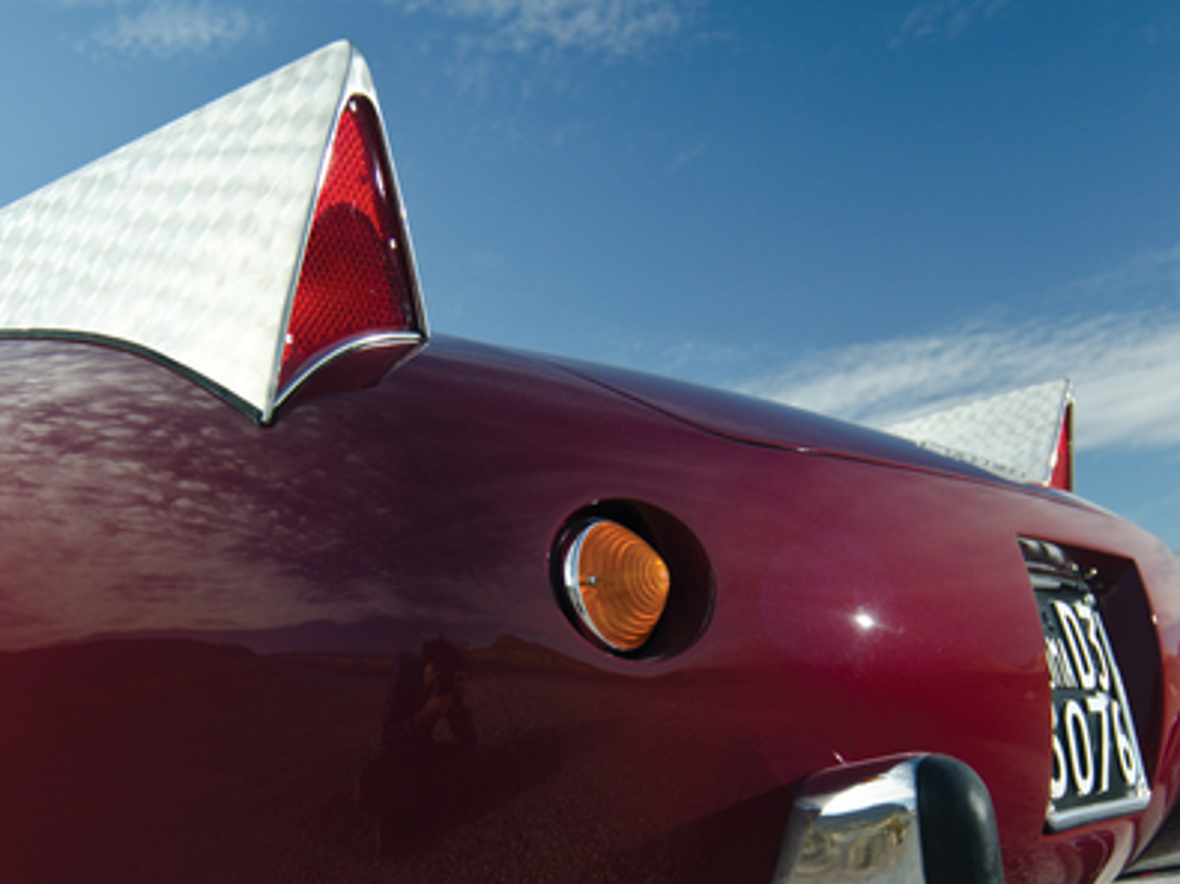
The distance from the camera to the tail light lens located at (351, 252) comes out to 1001 mm.
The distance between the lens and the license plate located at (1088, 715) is 1331 mm.
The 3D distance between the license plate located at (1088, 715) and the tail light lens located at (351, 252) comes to 738 mm.
